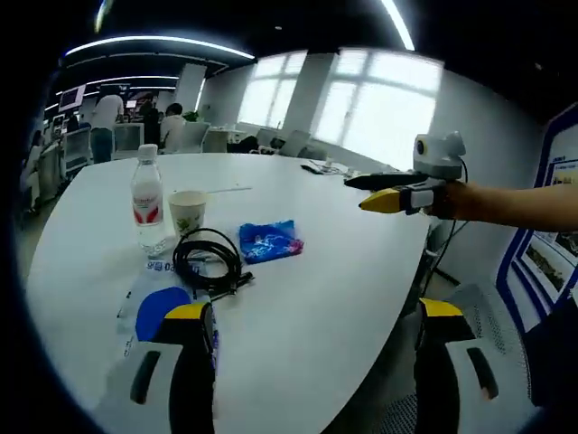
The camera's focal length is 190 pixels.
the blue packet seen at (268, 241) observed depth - 14.3 inches.
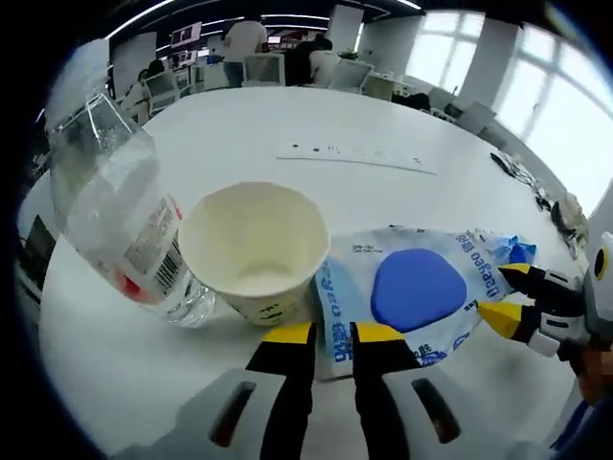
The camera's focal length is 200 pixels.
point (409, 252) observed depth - 7.2 inches.
